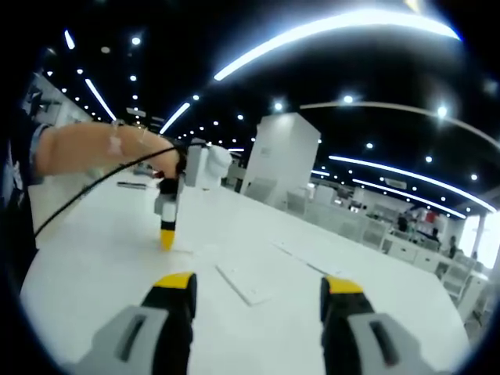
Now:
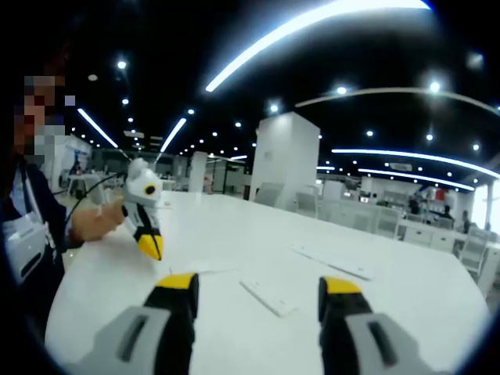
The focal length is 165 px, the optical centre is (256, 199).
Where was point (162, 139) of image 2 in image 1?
[163, 121]
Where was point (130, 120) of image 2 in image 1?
[134, 97]
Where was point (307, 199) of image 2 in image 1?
[297, 200]
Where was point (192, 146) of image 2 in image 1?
[192, 132]
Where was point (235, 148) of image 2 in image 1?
[233, 140]
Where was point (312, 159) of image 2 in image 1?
[308, 162]
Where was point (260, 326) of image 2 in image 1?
[228, 312]
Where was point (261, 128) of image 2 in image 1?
[262, 124]
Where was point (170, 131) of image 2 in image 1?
[172, 113]
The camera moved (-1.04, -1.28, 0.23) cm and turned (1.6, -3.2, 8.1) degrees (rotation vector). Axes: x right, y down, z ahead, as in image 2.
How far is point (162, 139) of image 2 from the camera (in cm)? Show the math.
Match in image 1: (163, 121)
Lens distortion: too large to triangulate
Depth ≈ 490.3 cm
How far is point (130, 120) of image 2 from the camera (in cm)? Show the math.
Match in image 1: (134, 97)
Lens distortion: too large to triangulate
Depth ≈ 335.8 cm
